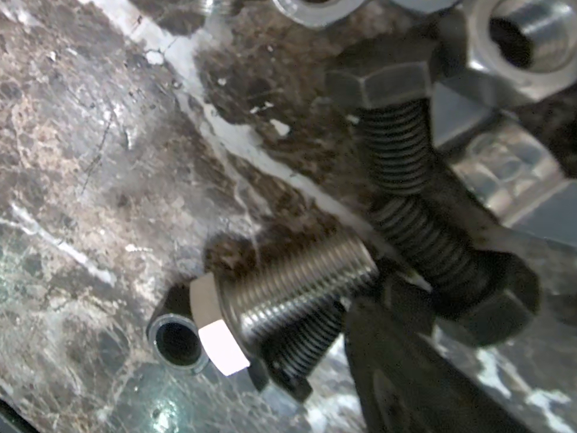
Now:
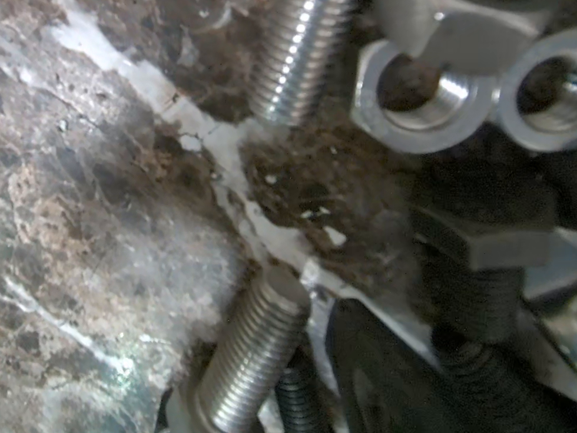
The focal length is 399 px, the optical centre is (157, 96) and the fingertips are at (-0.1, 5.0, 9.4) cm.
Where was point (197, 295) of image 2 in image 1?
[171, 199]
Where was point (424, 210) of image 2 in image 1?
[331, 71]
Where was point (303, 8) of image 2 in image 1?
out of view
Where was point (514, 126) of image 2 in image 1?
out of view
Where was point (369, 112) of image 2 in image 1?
out of view
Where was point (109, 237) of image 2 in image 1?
[95, 153]
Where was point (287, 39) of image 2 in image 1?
out of view
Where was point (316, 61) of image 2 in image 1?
out of view
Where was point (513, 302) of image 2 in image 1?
[423, 153]
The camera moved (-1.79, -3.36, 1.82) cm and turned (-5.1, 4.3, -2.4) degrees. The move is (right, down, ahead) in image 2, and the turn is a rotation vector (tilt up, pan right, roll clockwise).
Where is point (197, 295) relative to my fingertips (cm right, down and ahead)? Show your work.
Match in image 1: (171, 199)
Lens distortion: small
With the camera's turn undone = (171, 199) rotated by (5.1, -4.3, 2.4) degrees = (138, 162)
Disparity in y = 162 - 295 = -133 px
Pixels from centre = 162 - 96 = 66 px
Depth = (focal length * move down - pixels from centre * move ahead) / disparity = (399 * (-3.36) - 66 * 1.82) / (-133) = (-1340.64 - 120.12) / (-133) = -1460.76 / (-133) = 11.0 cm
Right of the camera: about 1.1 cm
Down from the camera: about 5.1 cm
From the fingertips = (right, down, depth) - fingertips = (1.1, 5.1, 11.0) - (-0.1, 5.0, 9.4) = (1.2, 0.1, 1.6) cm
Would closing now pinch that exact spot? maybe
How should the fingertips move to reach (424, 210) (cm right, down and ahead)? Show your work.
Match in image 1: (331, 71)
Lens distortion: small
With the camera's turn undone = (331, 71) rotated by (5.1, -4.3, 2.4) degrees = (299, 43)
Disparity in y = 43 - 210 = -167 px
Pixels from centre = 43 - 96 = -53 px
Depth = (focal length * move down - pixels from centre * move ahead) / disparity = (399 * (-3.36) - (-53) * 1.82) / (-167) = (-1340.64 - (-96.46)) / (-167) = -1244.18 / (-167) = 7.5 cm
Right of the camera = (x - centre x) * depth / focal length = (424 - 157) * 7.5 / 399 = 5.0 cm
Down from the camera = (y - centre y) * depth / focal length = (210 - 96) * 7.5 / 399 = 2.1 cm
From the fingertips = (right, down, depth) - fingertips = (5.0, 2.1, 7.5) - (-0.1, 5.0, 9.4) = (5.1, -2.9, -1.9) cm
Would closing now pinch that exact spot? no
